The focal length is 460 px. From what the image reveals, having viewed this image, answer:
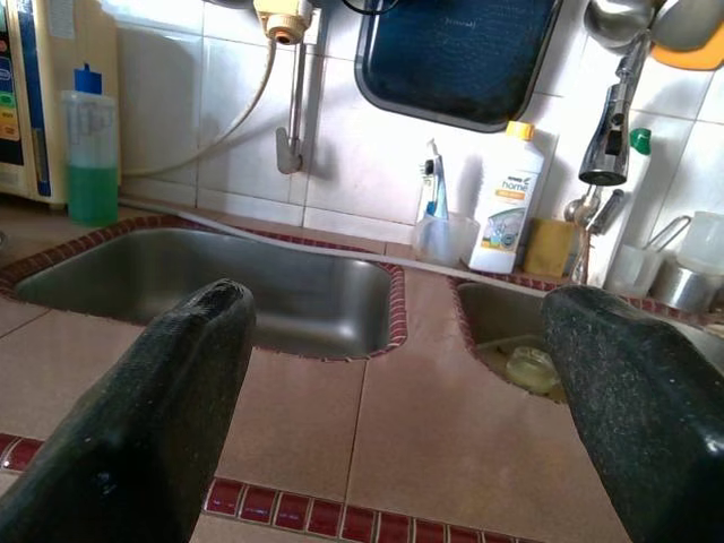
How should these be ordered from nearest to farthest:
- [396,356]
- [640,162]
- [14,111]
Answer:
[396,356], [14,111], [640,162]

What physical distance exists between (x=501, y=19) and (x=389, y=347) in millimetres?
483

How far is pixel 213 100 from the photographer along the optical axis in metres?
0.733

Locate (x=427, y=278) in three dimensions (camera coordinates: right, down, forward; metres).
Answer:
(0.094, 0.018, 0.639)

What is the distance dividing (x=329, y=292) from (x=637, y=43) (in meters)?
0.520

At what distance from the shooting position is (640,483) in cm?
7.0

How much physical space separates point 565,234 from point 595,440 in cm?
70.6

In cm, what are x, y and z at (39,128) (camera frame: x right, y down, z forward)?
(-41.5, -17.8, 58.2)

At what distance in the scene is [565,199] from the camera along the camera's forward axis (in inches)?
28.98

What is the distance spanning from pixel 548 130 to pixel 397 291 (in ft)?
1.207

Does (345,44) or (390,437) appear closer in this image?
(390,437)

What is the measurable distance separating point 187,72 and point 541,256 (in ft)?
2.116

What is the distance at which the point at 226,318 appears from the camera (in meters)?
0.083

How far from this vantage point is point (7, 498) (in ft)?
0.167

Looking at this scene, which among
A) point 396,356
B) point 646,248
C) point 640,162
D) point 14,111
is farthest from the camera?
point 646,248

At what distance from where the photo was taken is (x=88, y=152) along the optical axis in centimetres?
58.3

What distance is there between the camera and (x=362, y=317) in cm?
69.9

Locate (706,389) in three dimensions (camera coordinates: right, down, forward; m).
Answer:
(0.048, 0.017, 0.062)

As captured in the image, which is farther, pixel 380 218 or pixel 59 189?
pixel 380 218

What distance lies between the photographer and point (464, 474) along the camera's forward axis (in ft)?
0.969

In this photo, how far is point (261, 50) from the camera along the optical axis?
706mm

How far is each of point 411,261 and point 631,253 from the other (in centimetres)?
34.1

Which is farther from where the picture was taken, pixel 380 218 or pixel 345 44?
pixel 380 218
